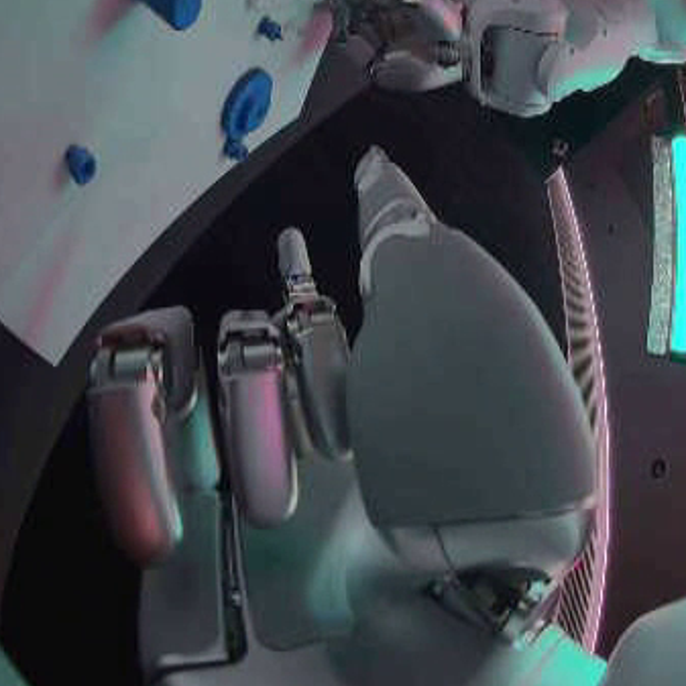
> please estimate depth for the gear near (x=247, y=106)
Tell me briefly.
The distance between the lens and the gear near (x=247, y=106) is 8.0 inches.
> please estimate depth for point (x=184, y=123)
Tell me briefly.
The distance between the lens and point (x=184, y=123) is 6.4 inches.
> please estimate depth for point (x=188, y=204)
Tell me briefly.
The distance between the lens and point (x=188, y=204) is 9.6 inches.
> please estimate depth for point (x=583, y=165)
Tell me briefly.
The distance between the lens and point (x=583, y=165) is 63.6 inches.
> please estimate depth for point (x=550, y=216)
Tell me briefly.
The distance between the lens and point (x=550, y=216) is 69.8 inches.
